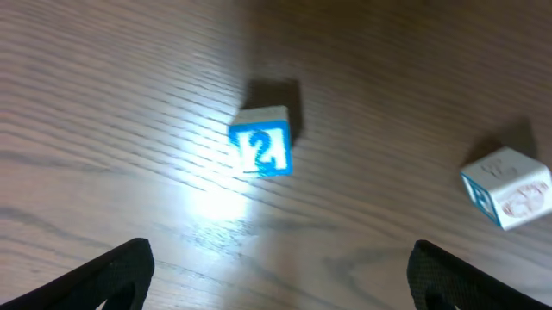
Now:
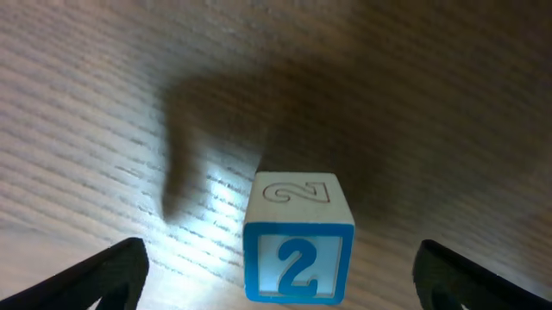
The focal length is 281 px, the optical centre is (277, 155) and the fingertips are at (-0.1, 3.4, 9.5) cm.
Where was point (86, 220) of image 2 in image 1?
[138, 158]
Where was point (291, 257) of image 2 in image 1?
[257, 145]
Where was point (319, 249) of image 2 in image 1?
[271, 137]
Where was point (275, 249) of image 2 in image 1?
[247, 140]
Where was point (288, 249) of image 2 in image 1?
[254, 139]
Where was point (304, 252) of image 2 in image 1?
[263, 140]
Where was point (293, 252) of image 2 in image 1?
[257, 141]
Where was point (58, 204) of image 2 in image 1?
[120, 149]
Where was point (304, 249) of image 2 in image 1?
[262, 138]
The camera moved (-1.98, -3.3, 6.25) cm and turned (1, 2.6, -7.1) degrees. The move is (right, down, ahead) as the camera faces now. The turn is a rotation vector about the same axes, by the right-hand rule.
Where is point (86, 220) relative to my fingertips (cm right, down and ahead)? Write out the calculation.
Same point in image 1: (138, 158)
Lens distortion: small
Corrected for the turn = (138, 158) rotated by (-1, -2.6, 7.1) degrees = (122, 145)
Parallax in y = 145 - 220 = -75 px
Pixels from centre = 145 - 155 = -10 px
Depth = (focal length * move down - pixels from centre * move ahead) / parallax = (281 * (-3.3) - (-10) * 6.25) / (-75) = (-927.3 - (-62.5)) / (-75) = -864.8 / (-75) = 11.5 cm
Right of the camera = (x - centre x) * depth / focal length = (86 - 277) * 11.5 / 281 = -7.8 cm
Down from the camera = (y - centre y) * depth / focal length = (220 - 155) * 11.5 / 281 = 2.7 cm
Offset = (right, down, depth) - fingertips = (-7.8, 2.7, 11.5) - (-0.1, 3.4, 9.5) = (-7.7, -0.7, 2.0) cm
Is that point where the fingertips would close? no
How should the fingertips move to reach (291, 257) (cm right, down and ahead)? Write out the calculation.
Same point in image 1: (257, 145)
Lens distortion: small
Corrected for the turn = (257, 145) rotated by (-1, -2.6, 7.1) degrees = (245, 147)
Parallax in y = 147 - 257 = -110 px
Pixels from centre = 147 - 155 = -8 px
Depth = (focal length * move down - pixels from centre * move ahead) / parallax = (281 * (-3.3) - (-8) * 6.25) / (-110) = (-927.3 - (-50)) / (-110) = -877.3 / (-110) = 8.0 cm
Right of the camera = (x - centre x) * depth / focal length = (291 - 277) * 8.0 / 281 = 0.4 cm
Down from the camera = (y - centre y) * depth / focal length = (257 - 155) * 8.0 / 281 = 2.9 cm
Offset = (right, down, depth) - fingertips = (0.4, 2.9, 8.0) - (-0.1, 3.4, 9.5) = (0.5, -0.5, -1.5) cm
Is that point where the fingertips would close? maybe
